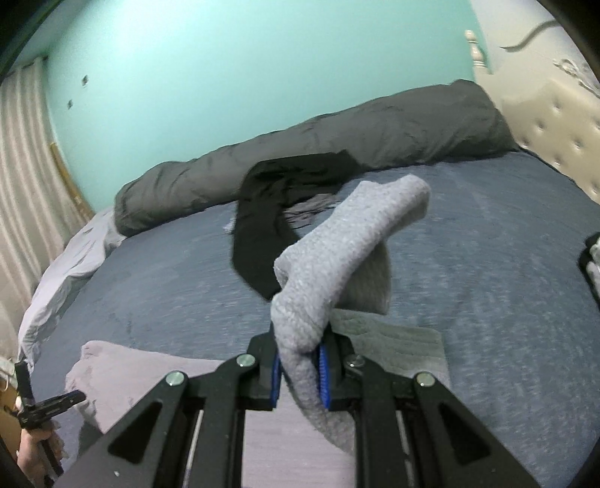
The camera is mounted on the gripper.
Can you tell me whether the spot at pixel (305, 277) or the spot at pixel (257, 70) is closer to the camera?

The spot at pixel (305, 277) is the nearer one.

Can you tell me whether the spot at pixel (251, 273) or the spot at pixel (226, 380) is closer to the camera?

The spot at pixel (226, 380) is the nearer one.

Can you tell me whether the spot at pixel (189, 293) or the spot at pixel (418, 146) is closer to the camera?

The spot at pixel (189, 293) is the nearer one.

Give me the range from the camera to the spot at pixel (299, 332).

8.5 cm, roughly.

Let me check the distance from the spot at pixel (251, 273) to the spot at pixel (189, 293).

Straight line: 15.8 cm.

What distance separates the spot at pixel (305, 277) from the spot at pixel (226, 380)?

About 5.1 cm, straight-line.

